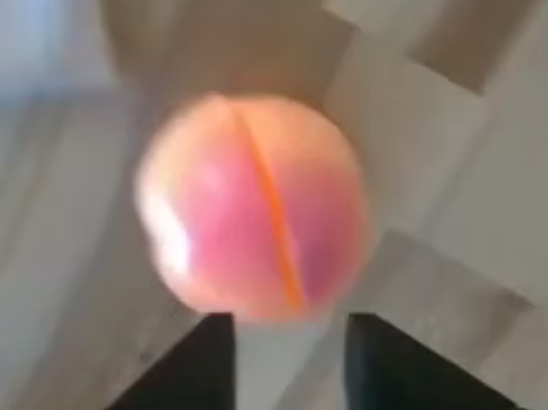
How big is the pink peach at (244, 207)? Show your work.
Actual size ≈ 5.3 cm
Opposite edges: (137, 207), (367, 207)
Size in pixels = 367 - 137 = 230 px
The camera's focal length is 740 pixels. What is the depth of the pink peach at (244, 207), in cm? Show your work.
Depth = focal length × actual size / size in pixels = 740 × 5.3 / 230 = 17.1 cm
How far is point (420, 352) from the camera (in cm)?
9.1
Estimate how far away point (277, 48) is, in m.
0.181
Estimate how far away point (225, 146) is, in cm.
15.9
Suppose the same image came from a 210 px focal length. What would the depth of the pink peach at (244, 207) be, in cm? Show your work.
Depth = focal length × actual size / size in pixels = 210 × 5.3 / 230 = 4.8 cm
